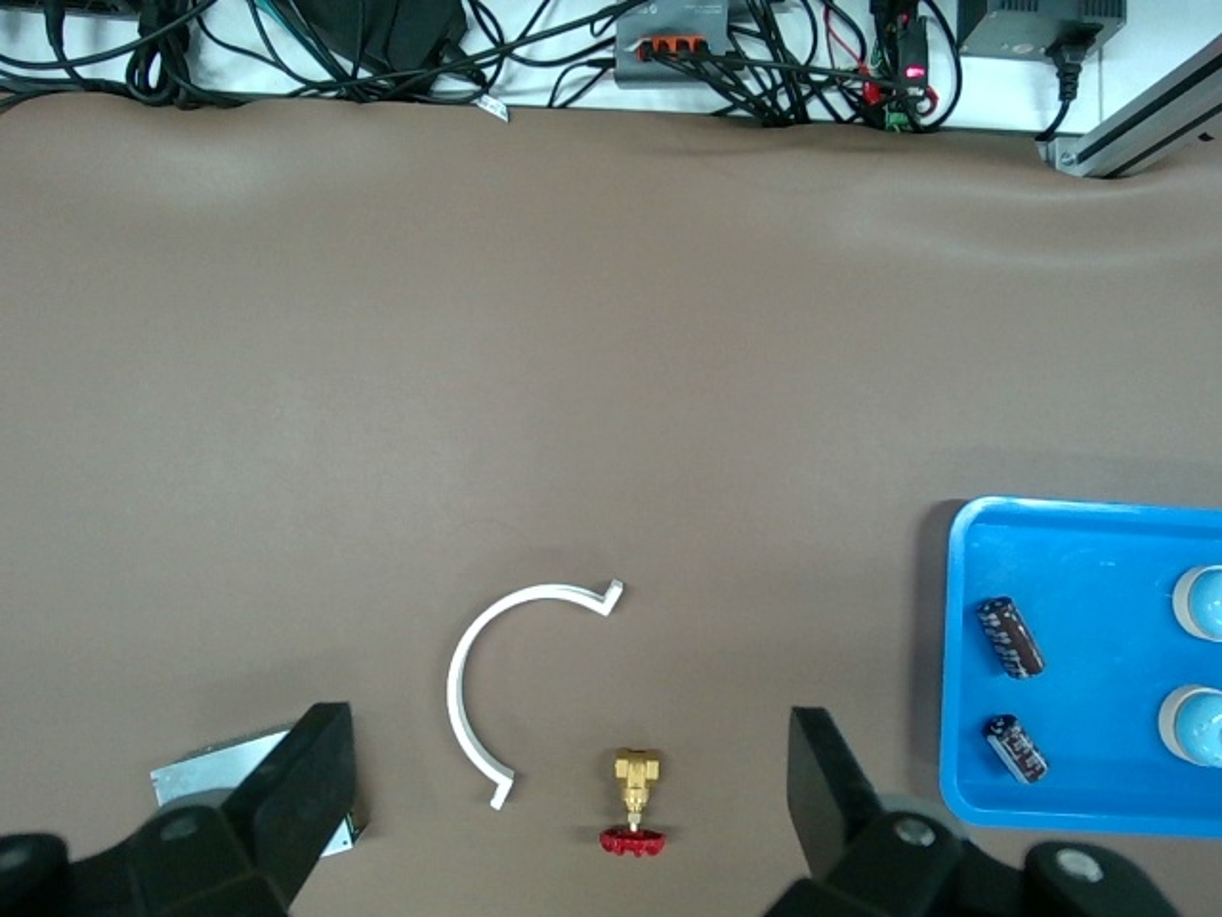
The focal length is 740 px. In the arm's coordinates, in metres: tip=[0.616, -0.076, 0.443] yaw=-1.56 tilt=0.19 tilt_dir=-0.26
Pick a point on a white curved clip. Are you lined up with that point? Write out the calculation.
White curved clip: pixel (566, 593)
Where the gripper would land: (578, 598)
Error right in the image ≈ -0.010 m
Error up in the image ≈ 0.004 m
Image right, in the arm's axes = (cos(yaw), sin(yaw)) = (cos(-1.56), sin(-1.56)) = (0.011, -1.000)
Image up, in the arm's axes = (-sin(yaw), cos(yaw)) = (1.000, 0.011)
Move = error right * image right + error up * image up = -0.010 * (0.011, -1.000) + 0.004 * (1.000, 0.011) = (0.004, 0.010) m
Target = tip + move = (0.616, -0.076) + (0.004, 0.010) = (0.620, -0.066) m
Distance to move = sqrt(0.004^2 + 0.010^2) = 0.011 m
Lined up (within 0.02 m)? 0.011 < 0.02, so yes
